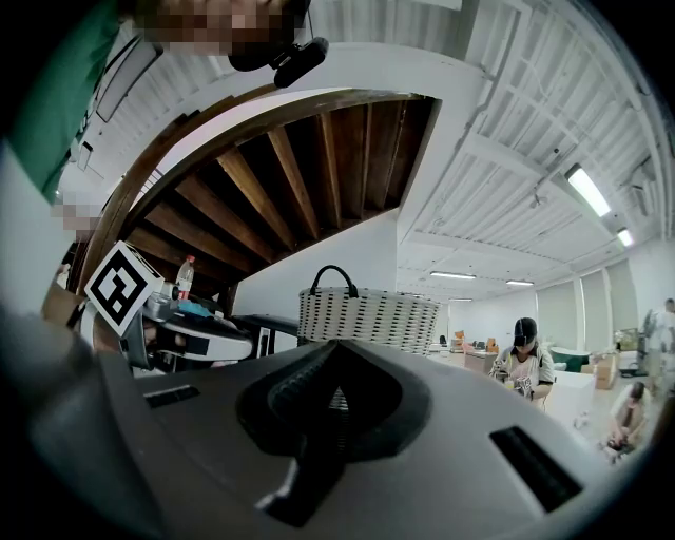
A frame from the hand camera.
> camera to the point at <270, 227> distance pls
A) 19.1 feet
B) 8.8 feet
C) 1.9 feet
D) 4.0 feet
D
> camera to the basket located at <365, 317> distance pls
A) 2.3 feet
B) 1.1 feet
B
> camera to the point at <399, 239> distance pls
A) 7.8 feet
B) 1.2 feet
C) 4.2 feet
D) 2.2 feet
A
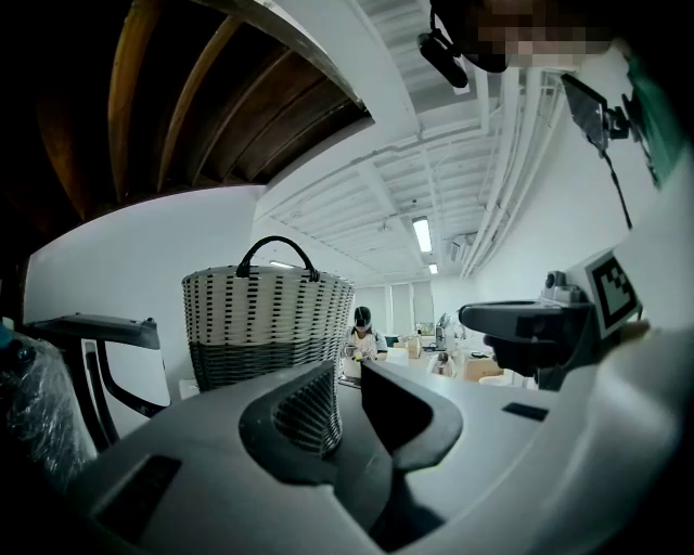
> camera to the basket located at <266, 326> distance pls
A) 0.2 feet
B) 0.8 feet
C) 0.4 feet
B
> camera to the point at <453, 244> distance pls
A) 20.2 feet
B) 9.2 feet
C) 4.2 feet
B
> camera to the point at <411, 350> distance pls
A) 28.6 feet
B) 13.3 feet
B
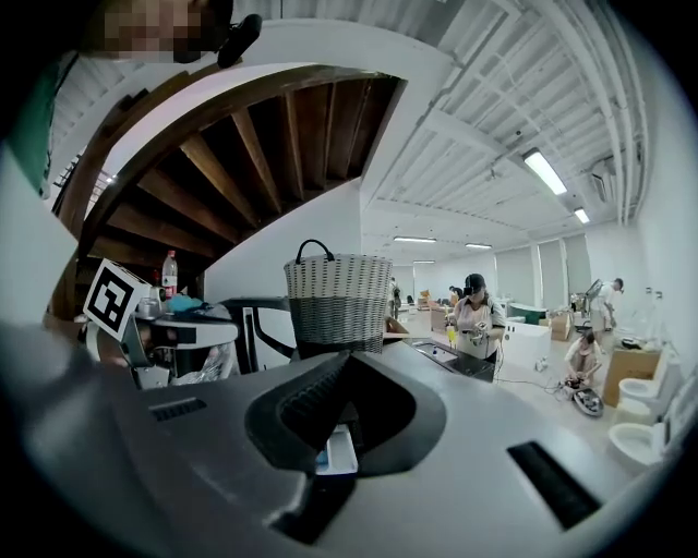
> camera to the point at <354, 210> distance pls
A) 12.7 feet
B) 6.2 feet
B
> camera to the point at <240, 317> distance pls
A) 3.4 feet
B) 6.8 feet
A
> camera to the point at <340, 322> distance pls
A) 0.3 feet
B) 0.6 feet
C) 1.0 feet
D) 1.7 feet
D
